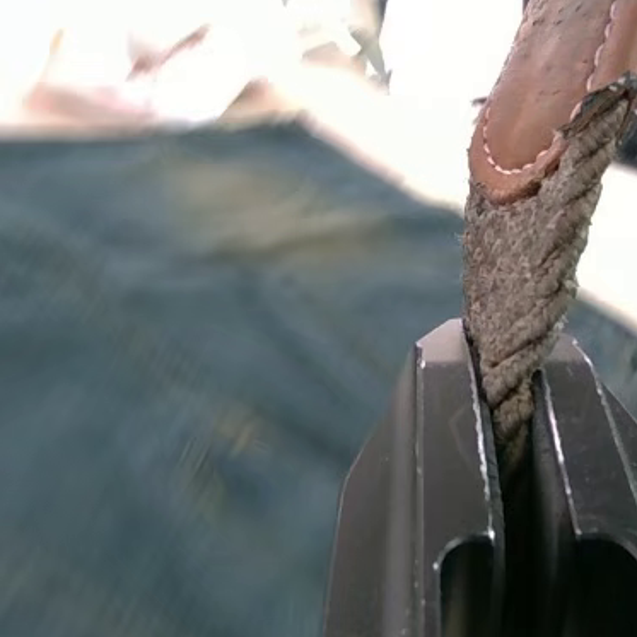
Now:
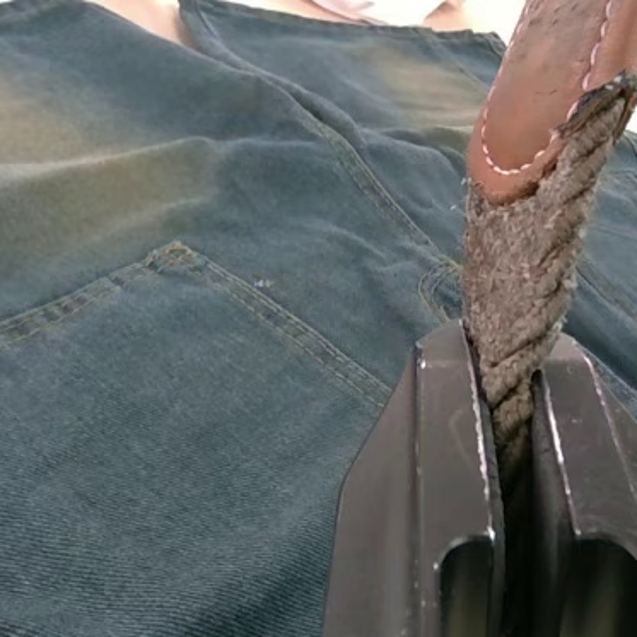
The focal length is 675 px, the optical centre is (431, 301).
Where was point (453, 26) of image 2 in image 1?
[257, 111]
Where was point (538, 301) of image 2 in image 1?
moved
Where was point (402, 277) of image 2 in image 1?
[162, 448]
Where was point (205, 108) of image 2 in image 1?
out of view
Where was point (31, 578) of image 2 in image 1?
out of view
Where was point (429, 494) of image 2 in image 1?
on the gripper
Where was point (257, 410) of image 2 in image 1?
out of view
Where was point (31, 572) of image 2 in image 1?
out of view
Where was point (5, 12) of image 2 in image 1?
out of view
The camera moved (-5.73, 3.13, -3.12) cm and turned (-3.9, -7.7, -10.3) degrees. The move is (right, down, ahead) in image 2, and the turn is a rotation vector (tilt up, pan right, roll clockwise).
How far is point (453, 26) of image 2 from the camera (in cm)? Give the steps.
In image 1: (257, 111)
Lens distortion: small
Without the rotation = (257, 111) rotated by (3.9, 7.7, 10.3) degrees = (388, 45)
Parallax in x = 388 − 453 = -65 px
Pixels from centre = 388 − 431 = -43 px
Depth = (focal length × move right − pixels from centre × move ahead) / parallax = (675 × (-5.73) − (-43) × (-3.12)) / (-65) = (-3867.75 − 134.16) / (-65) = -4001.91 / (-65) = 61.6 cm
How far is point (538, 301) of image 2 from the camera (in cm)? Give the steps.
In image 1: it moved, so can't triangulate
Depth ≈ 7.4 cm
